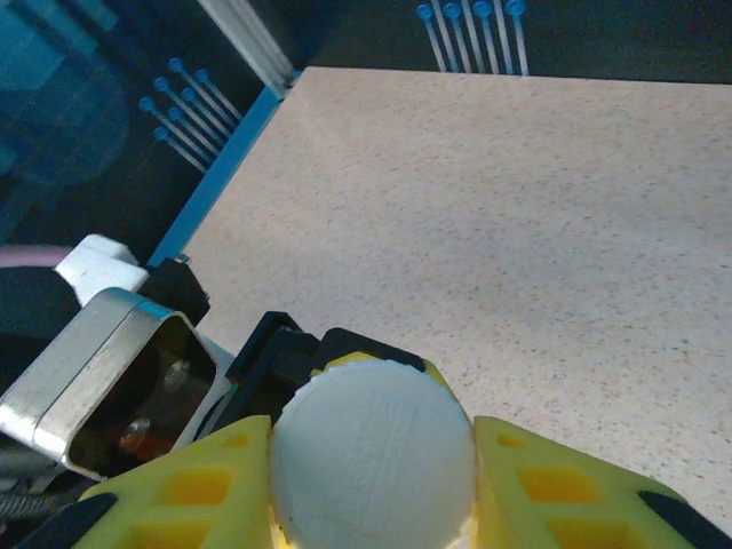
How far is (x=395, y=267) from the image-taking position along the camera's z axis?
484 millimetres

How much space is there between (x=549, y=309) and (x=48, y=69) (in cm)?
62.6

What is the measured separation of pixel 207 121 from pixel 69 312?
1.157 feet

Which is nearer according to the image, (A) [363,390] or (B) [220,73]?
(A) [363,390]

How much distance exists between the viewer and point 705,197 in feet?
1.239

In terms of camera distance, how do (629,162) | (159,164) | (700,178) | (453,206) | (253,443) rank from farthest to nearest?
(159,164) > (453,206) > (629,162) > (700,178) > (253,443)

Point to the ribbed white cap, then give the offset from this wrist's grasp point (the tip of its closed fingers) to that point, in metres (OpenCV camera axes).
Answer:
(372, 452), offset (-0.001, -0.003, -0.012)

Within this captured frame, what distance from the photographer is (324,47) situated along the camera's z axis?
2.193ft

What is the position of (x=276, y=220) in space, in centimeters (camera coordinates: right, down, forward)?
(-12.2, -7.9, 59.8)

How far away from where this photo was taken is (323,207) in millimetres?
570

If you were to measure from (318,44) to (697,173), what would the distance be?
52.7 cm

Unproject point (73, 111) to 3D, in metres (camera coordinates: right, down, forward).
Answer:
(-0.374, -0.213, 0.564)

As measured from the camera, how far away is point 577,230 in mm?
414

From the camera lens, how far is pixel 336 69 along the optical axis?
69.2cm

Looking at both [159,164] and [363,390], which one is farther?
[159,164]

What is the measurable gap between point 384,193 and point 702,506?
15.90 inches

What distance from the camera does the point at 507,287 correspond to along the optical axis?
0.419 m

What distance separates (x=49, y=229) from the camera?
58.1cm
